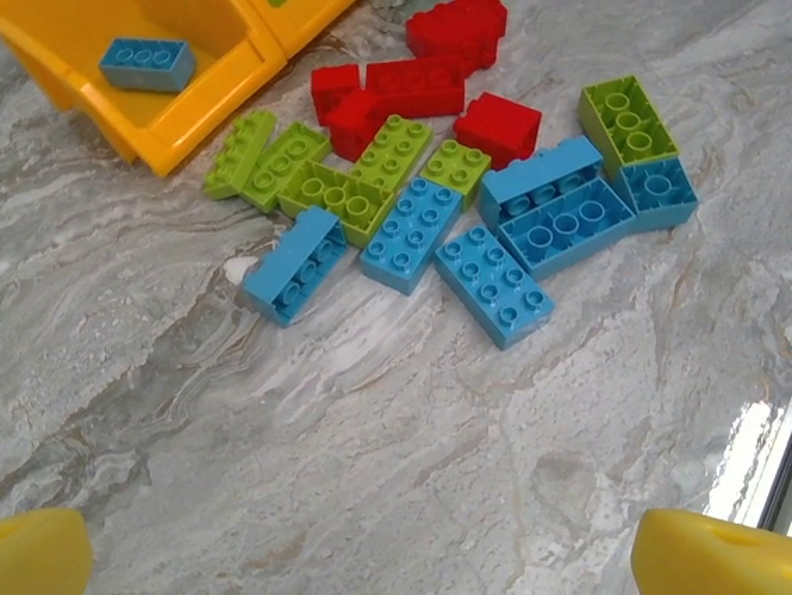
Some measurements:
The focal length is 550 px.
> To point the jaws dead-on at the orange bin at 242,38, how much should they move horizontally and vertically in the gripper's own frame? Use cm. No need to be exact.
Left by 8 centimeters, then up by 9 centimeters.
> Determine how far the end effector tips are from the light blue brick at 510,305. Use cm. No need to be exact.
21 centimeters.
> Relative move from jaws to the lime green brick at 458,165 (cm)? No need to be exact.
Right by 6 centimeters, then up by 2 centimeters, then forward by 27 centimeters.
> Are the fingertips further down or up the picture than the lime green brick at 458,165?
Down.
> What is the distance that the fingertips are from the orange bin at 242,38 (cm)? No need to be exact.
37 centimeters.
